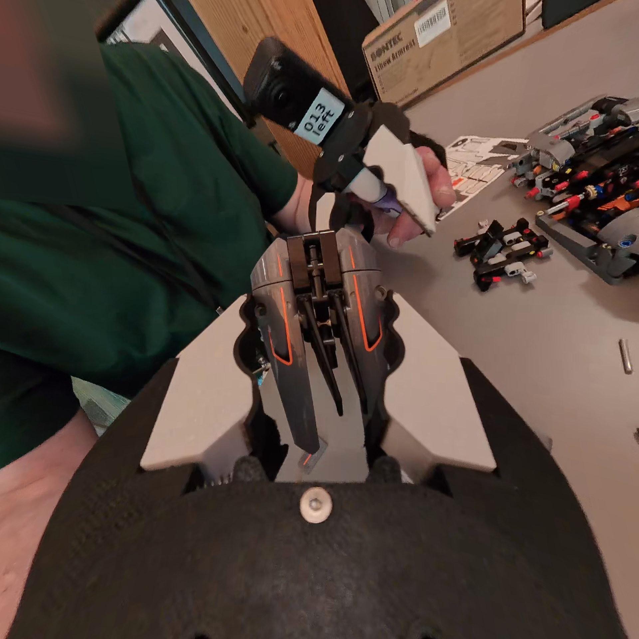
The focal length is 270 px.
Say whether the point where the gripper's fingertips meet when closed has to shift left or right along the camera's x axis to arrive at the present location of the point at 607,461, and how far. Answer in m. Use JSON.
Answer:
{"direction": "right", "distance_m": 0.168}

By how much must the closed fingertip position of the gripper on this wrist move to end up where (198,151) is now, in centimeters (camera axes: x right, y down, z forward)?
(-16.3, -21.1, 20.7)

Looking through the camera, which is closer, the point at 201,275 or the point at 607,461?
the point at 607,461

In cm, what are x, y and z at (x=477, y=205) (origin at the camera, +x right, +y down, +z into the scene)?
(19.7, -14.2, 33.5)

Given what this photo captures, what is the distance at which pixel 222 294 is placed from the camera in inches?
14.71

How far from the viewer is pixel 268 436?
28.9 cm

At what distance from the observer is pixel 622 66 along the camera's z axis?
13.34 inches

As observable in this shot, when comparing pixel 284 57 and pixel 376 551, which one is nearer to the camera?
pixel 376 551

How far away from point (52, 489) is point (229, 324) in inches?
11.38

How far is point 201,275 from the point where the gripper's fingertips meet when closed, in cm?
26.8

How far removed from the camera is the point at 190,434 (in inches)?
2.57

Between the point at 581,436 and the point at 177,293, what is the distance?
40.3cm

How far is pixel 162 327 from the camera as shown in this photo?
325 millimetres

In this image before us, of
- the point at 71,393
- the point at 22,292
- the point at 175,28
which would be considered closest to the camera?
the point at 22,292

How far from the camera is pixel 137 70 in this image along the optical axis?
0.326m

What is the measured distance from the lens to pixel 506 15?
51.0 centimetres

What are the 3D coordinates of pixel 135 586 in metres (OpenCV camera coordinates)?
(-0.027, 0.040, 0.040)

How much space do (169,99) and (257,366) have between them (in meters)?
0.369

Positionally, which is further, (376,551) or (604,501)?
(604,501)

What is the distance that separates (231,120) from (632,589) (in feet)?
1.924

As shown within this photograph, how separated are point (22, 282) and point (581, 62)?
0.756 metres

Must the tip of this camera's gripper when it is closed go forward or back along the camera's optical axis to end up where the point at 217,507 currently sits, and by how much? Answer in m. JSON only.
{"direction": "back", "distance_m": 0.104}

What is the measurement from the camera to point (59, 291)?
270 mm

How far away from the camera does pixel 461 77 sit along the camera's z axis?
0.576 m

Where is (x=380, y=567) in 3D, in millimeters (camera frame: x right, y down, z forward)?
(10, 39, 42)

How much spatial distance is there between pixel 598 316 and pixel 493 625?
0.250m

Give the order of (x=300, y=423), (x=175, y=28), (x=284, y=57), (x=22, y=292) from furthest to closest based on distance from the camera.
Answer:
(x=175, y=28), (x=22, y=292), (x=284, y=57), (x=300, y=423)
